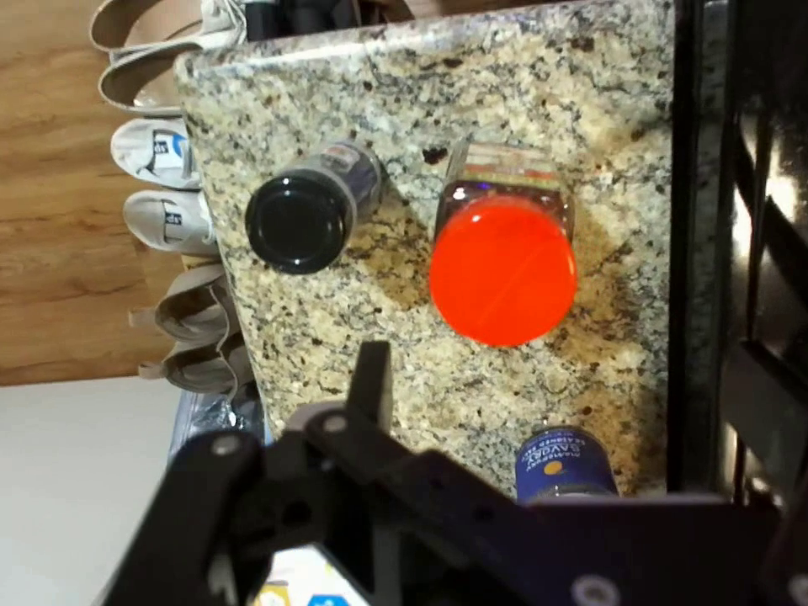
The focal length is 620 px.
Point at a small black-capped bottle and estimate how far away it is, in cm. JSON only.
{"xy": [310, 204], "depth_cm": 26.1}
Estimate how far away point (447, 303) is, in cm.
23.9
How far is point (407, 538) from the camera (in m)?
0.094
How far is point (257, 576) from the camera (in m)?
0.110
